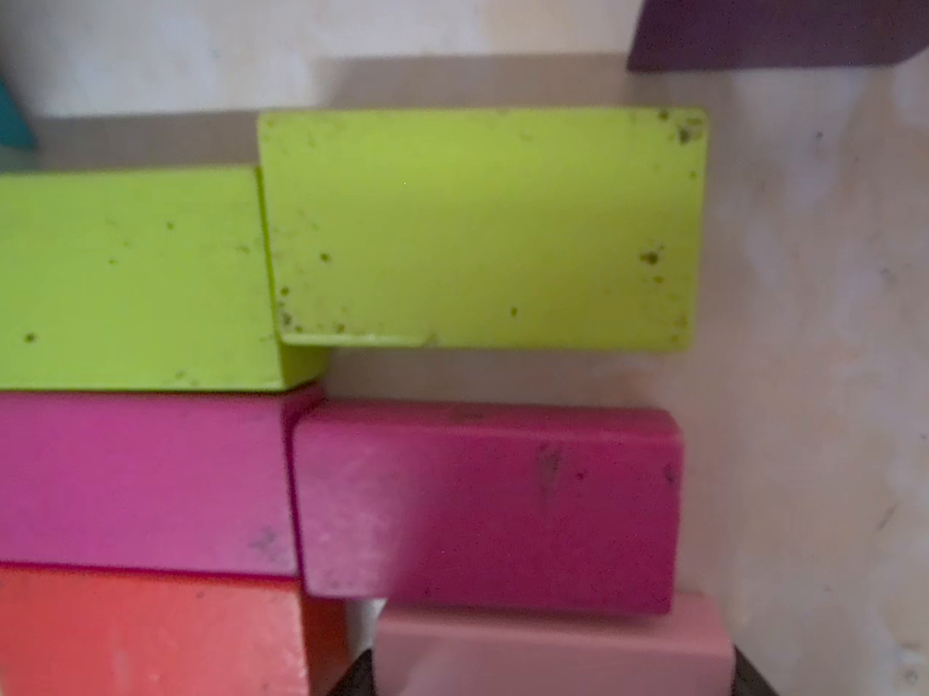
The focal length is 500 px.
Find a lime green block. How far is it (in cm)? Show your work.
Pixel: (464, 228)
Edges: (267, 224), (700, 229)
Span in pixels = √((700 − 267)² + (229 − 224)²) = 433 px
Physical span ≈ 6.0 cm
Depth = focal length × physical span ÷ span in pixels = 500 × 6.0 ÷ 433 = 6.9 cm
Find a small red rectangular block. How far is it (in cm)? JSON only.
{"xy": [119, 646], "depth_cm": 8.8}
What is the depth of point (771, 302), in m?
0.083
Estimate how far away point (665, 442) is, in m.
0.074
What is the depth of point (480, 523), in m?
0.078
